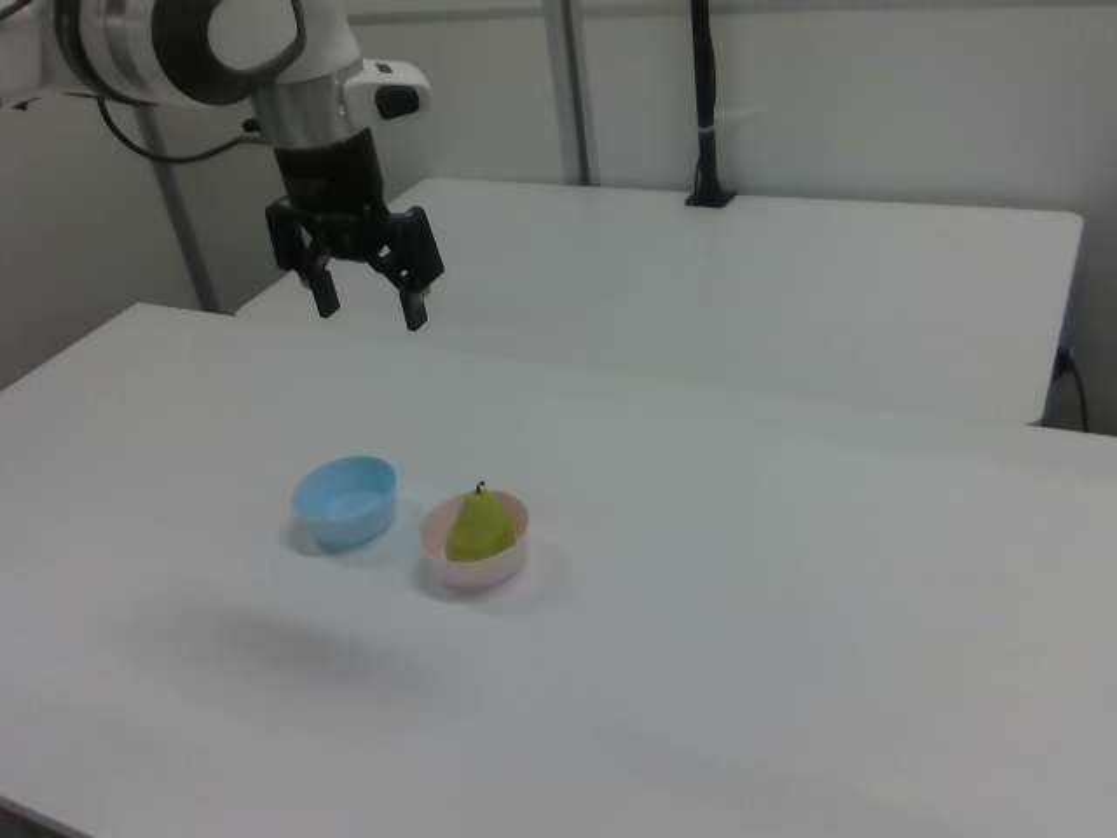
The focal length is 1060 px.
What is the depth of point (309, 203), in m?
0.81
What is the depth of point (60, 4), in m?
0.69
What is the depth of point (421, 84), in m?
0.79
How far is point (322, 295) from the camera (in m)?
0.91
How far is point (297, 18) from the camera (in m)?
0.70
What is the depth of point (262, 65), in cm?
68.3
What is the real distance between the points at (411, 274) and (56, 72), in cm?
28.4
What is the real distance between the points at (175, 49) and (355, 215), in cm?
20.7
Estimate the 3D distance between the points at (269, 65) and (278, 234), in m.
0.21
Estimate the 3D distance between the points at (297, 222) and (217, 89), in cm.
20.3
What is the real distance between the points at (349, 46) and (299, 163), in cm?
9.2
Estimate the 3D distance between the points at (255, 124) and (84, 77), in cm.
12.2
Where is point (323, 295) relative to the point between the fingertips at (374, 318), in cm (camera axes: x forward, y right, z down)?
0.4, -4.4, -2.0
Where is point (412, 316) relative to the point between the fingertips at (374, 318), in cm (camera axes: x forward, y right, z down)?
-3.5, 3.8, 0.2
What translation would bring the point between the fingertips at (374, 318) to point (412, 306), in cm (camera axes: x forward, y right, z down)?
-3.9, 3.8, -0.6
